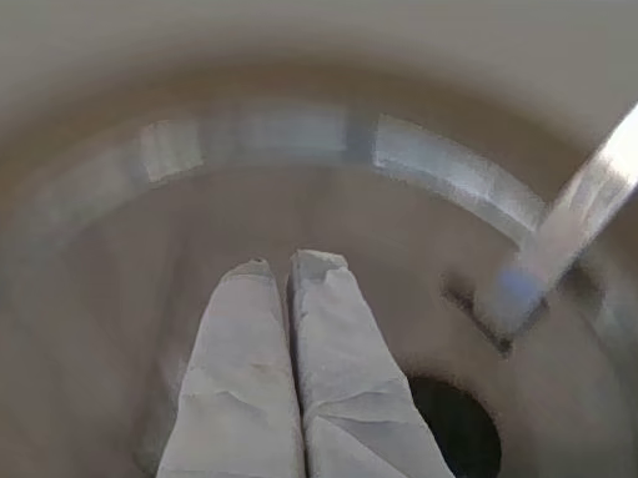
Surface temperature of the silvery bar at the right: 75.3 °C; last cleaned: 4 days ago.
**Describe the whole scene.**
Two pale, wrapped gripper fingers point into view over a greyish-brown surface with a shiny, curved metallic band around it. At the right, a blurry silvery bar with a bluish patch near its end reaches in from the edge. A dark rounded patch is visible near the fingers, and the picture is quite blurry.

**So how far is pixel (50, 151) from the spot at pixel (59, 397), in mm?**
100 mm

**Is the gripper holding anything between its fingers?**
No, nothing

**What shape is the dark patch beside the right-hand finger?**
The visible part of it looks rounded, like part of a circle or oval.

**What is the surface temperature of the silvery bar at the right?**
75.3 °C

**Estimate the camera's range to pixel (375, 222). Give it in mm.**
321 mm

